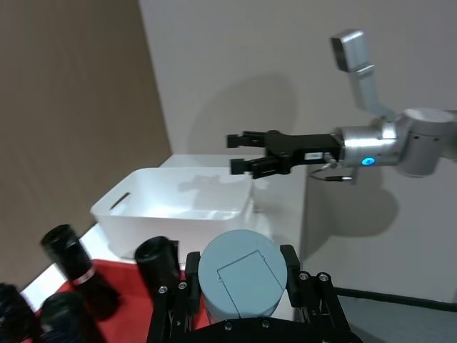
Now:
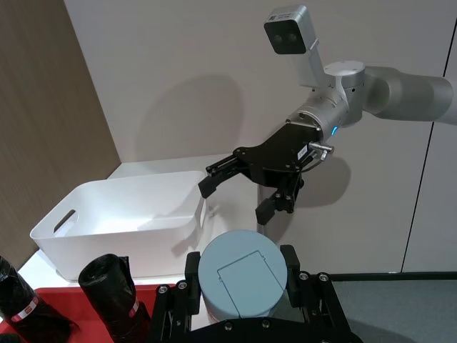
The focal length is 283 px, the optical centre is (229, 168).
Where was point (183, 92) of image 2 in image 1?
[239, 90]
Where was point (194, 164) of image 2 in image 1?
hidden
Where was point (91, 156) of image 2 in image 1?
[147, 145]
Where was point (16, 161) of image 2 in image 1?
[84, 143]
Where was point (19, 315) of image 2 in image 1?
[79, 280]
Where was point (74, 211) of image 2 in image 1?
[129, 193]
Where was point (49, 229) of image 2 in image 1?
[106, 207]
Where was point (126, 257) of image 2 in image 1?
[176, 241]
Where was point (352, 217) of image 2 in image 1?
[403, 235]
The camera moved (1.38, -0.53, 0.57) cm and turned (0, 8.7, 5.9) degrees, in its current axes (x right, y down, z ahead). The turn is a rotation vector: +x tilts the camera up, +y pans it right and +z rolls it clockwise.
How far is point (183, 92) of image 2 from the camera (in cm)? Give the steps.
Match in image 1: (239, 90)
Lens distortion: small
With the camera's turn undone = (239, 90) rotated by (0, -8.7, -5.9) degrees = (188, 91)
Parallax in x = 188 - 183 = 5 px, too small to triangulate
Estimated depth ≈ 85.3 cm
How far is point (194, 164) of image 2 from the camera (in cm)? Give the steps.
Match in image 1: hidden, so can't triangulate
Estimated depth ≈ 90.9 cm
